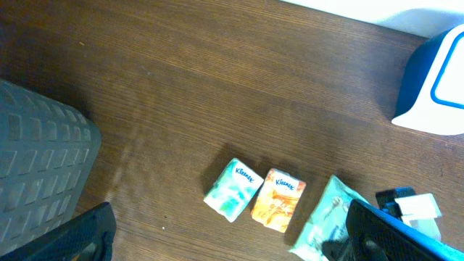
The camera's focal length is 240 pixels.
Q: Tell me how much farther the gripper must advance to line up with the packet at column 237, row 184. Measure in cm. No need to be exact. Reply in plain English.
A: In the gripper's forward direction, the gap from the tips to the packet at column 237, row 184 measures 19 centimetres.
